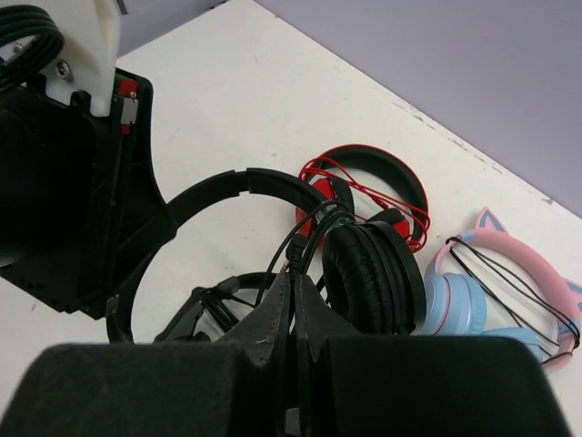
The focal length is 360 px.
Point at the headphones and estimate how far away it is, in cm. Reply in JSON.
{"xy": [370, 159], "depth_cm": 49.6}
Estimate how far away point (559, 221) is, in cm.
51.8
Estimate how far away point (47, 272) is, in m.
0.136
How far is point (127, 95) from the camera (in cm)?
12.2
